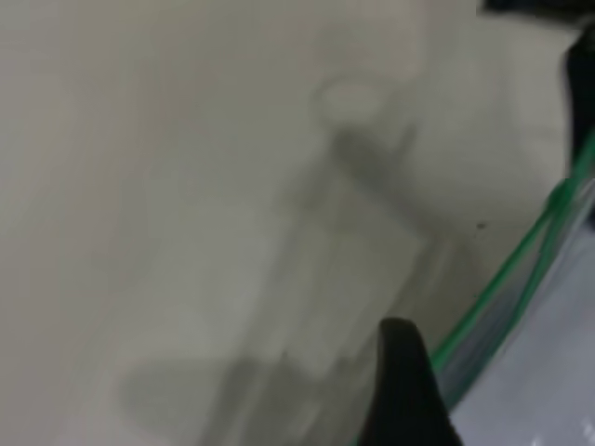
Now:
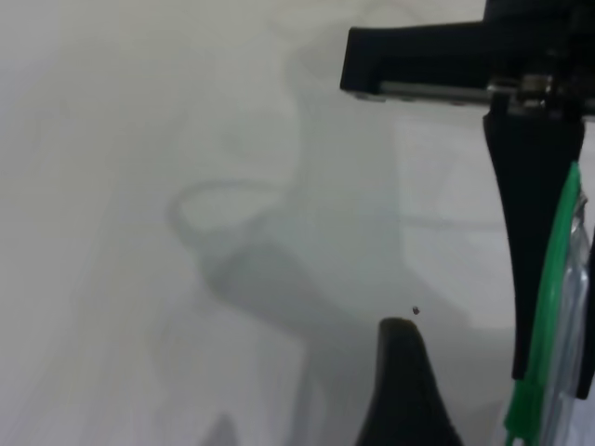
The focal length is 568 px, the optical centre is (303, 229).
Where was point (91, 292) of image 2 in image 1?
[211, 184]
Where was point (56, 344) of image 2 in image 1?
[183, 223]
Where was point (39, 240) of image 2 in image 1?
[171, 137]
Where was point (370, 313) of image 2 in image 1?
[444, 224]
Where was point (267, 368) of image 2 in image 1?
[349, 260]
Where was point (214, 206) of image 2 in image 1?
[314, 119]
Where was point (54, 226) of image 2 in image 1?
[182, 126]
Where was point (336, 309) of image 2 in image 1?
[413, 218]
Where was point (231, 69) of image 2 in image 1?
out of view
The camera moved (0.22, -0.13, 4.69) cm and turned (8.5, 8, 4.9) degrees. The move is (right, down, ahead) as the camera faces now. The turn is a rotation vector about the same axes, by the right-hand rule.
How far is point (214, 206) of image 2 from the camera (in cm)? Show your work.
Match in image 1: (314, 119)
Lens distortion: small
With the camera's turn undone = (314, 119) rotated by (-8.5, -8, -4.9) degrees = (229, 207)
Shift in x = 229 − 214 = 15 px
Pixels from centre = 229 − 303 = -74 px
Depth = (focal length × move right − pixels from centre × move ahead) ÷ shift = (568 × 0.22 − (-74) × 4.69) ÷ 15 = (124.96 − (-347.06)) ÷ 15 = 472.02 ÷ 15 = 31.5 cm
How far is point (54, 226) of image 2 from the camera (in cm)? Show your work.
Match in image 1: (182, 126)
Lens distortion: small
With the camera's turn undone = (182, 126) rotated by (-8.5, -8, -4.9) degrees = (93, 223)
Shift in x = 93 − 54 = 39 px
Pixels from centre = 93 − 303 = -210 px
Depth = (focal length × move right − pixels from centre × move ahead) ÷ shift = (568 × 0.22 − (-210) × 4.69) ÷ 39 = (124.96 − (-984.9)) ÷ 39 = 1109.86 ÷ 39 = 28.5 cm
